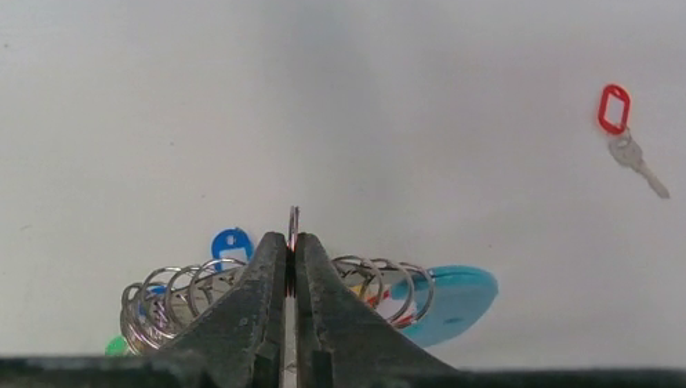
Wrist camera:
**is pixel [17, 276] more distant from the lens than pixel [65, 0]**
no

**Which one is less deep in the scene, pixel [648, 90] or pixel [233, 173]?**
pixel [233, 173]

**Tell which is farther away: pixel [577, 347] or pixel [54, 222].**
pixel [577, 347]

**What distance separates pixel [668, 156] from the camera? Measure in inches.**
17.6 inches

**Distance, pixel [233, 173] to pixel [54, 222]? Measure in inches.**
4.0 inches

